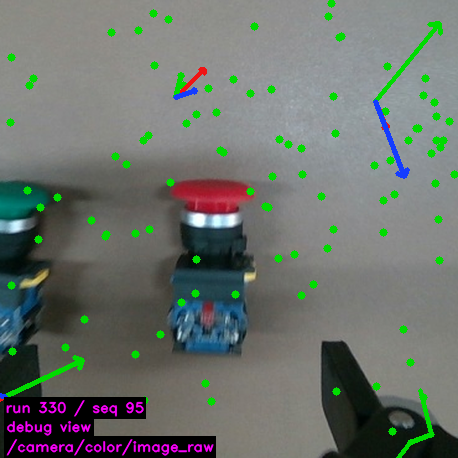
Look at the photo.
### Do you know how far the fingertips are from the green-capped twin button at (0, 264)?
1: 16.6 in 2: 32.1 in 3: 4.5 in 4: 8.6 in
3

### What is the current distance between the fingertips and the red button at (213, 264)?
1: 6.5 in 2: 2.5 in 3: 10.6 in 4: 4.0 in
2

